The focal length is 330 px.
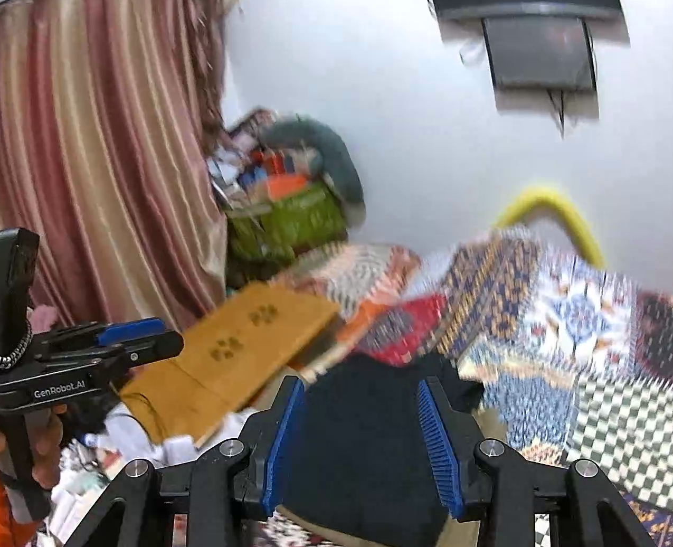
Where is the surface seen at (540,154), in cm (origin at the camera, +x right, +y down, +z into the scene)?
(78.0, -48.8, 104.0)

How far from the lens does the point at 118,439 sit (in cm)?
61.7

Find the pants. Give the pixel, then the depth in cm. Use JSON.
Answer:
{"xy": [362, 458], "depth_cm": 28.7}

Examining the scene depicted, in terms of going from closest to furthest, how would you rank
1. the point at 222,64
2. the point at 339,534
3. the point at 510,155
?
the point at 339,534 < the point at 510,155 < the point at 222,64

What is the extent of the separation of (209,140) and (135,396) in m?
1.570

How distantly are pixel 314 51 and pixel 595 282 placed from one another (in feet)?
5.251

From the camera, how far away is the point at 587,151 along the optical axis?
35.55 inches

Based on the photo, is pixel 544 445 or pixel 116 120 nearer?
pixel 544 445

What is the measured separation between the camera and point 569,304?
0.448m

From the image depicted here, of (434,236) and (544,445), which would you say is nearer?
(544,445)

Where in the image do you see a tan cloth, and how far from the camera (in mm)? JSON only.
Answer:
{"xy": [452, 544], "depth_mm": 191}

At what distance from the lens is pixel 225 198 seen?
5.325 ft

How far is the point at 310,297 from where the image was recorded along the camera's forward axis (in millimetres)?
828

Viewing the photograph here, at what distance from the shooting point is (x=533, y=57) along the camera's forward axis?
814 mm

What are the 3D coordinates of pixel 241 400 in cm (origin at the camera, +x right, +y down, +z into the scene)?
(-17.9, 23.0, 55.6)

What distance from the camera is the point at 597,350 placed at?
1.202ft

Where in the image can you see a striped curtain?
(77, 168)

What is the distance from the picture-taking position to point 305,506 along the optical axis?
254 millimetres

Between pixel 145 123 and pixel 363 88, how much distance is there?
1.091m

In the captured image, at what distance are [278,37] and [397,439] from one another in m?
1.942
